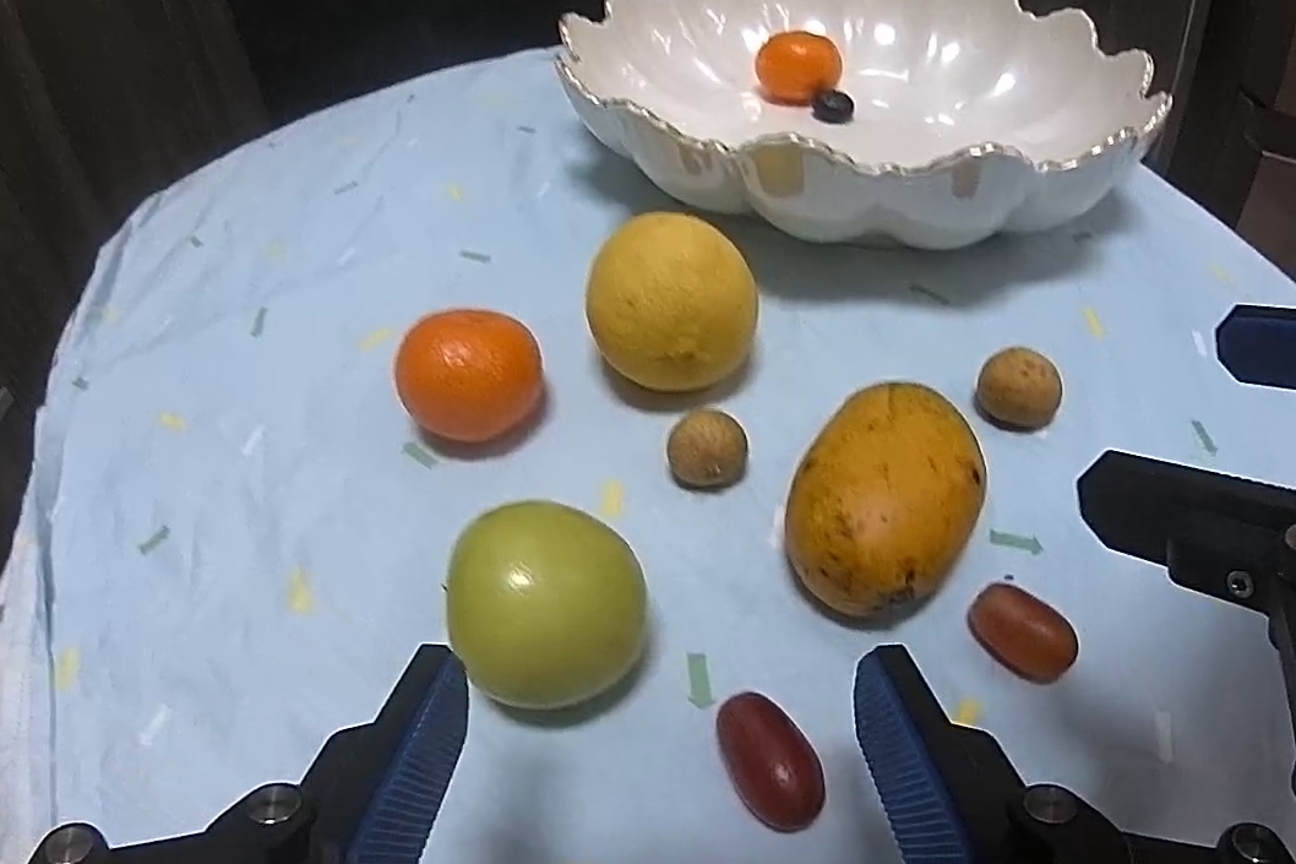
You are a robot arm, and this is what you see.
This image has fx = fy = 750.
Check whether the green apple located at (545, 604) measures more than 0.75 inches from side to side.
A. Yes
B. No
A
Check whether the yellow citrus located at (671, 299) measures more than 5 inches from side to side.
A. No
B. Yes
A
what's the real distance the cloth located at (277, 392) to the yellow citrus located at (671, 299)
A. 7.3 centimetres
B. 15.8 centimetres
B
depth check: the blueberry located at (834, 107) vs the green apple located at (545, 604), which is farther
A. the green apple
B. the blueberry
B
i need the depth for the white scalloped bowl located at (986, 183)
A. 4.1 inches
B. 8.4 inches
B
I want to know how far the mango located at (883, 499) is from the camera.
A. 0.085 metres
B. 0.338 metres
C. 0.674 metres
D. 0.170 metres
D
